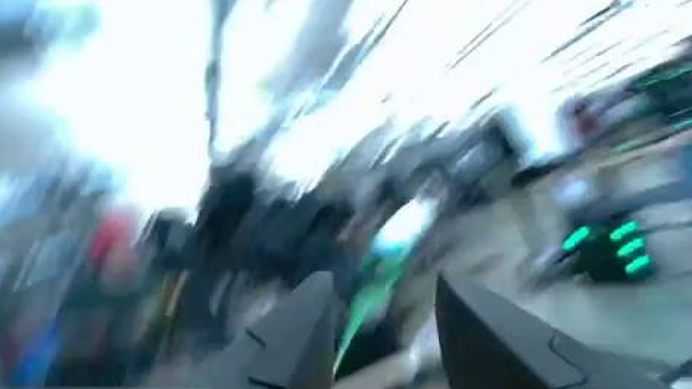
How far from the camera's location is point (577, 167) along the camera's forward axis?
3.823 metres

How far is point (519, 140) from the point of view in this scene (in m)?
4.000

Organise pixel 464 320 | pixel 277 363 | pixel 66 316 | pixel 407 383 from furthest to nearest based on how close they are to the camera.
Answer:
pixel 66 316 → pixel 407 383 → pixel 464 320 → pixel 277 363

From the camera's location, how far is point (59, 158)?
9.114ft

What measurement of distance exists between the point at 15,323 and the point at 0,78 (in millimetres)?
1389

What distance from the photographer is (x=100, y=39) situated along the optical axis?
2.788 metres

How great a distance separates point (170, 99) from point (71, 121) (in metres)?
0.580

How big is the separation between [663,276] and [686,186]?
68.2cm

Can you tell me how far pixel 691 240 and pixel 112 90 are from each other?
3.956 meters

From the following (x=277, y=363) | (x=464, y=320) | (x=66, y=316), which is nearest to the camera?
(x=277, y=363)

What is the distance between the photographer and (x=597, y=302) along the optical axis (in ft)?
10.987

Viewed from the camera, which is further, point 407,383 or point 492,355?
point 407,383

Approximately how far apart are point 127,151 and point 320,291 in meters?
3.070

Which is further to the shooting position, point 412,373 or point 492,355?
point 412,373

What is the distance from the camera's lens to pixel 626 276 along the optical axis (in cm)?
347.6

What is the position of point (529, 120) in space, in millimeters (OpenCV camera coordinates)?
(1507, -609, 3997)

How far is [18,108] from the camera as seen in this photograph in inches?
107.60

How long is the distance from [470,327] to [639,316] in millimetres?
3306

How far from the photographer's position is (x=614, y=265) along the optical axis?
3550 mm

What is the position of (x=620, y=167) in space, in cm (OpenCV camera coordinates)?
(207.4, -20.3, 365.5)

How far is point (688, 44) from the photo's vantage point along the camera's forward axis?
348.8cm

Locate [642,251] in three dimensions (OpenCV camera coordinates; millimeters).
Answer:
(2155, 414, 3490)

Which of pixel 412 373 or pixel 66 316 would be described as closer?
pixel 412 373
